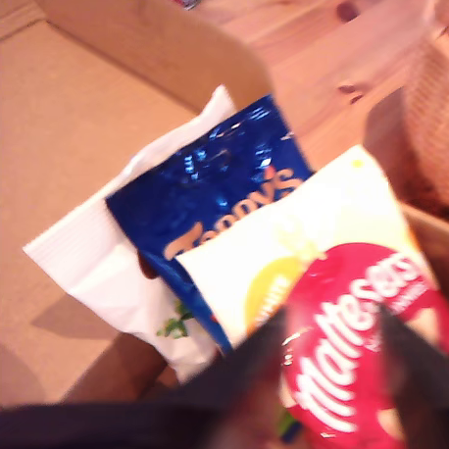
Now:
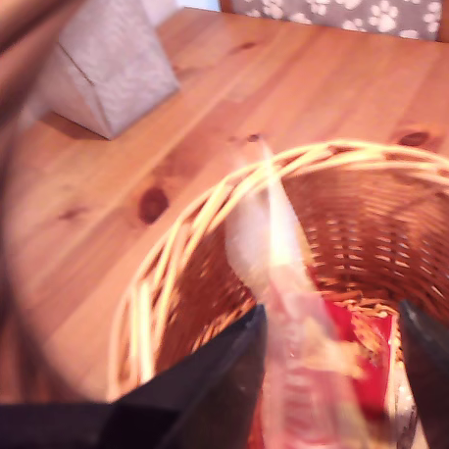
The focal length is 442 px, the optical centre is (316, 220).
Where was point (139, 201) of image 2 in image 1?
[336, 7]
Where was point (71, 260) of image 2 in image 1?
[290, 27]
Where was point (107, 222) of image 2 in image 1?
[314, 12]
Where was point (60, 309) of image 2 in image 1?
[285, 51]
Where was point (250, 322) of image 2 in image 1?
on the gripper
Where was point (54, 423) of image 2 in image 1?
on the gripper
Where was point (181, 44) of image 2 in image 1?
out of view
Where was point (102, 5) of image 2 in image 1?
out of view
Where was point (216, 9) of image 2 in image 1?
out of view
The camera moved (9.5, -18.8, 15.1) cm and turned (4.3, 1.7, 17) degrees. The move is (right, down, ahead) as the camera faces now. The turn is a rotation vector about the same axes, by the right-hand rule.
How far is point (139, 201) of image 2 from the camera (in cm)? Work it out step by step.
In image 1: (336, 7)
Lens distortion: small
Without the rotation = (336, 7) rotated by (-4.3, -1.7, -17) degrees = (266, 51)
Parallax in y = 51 - 201 = -150 px
Pixels from centre = 51 - 220 = -169 px
Depth = (focal length * move down - pixels from centre * move ahead) / parallax = (442 * (-18.8) - (-169) * 15.1) / (-150) = (-8309.6 - (-2551.9)) / (-150) = -5757.7 / (-150) = 38.4 cm
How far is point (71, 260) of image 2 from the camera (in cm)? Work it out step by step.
In image 1: (290, 27)
Lens distortion: small
Without the rotation = (290, 27) rotated by (-4.3, -1.7, -17) degrees = (229, 82)
Parallax in y = 82 - 260 = -178 px
Pixels from centre = 82 - 220 = -138 px
Depth = (focal length * move down - pixels from centre * move ahead) / parallax = (442 * (-18.8) - (-138) * 15.1) / (-178) = (-8309.6 - (-2083.8)) / (-178) = -6225.8 / (-178) = 35.0 cm
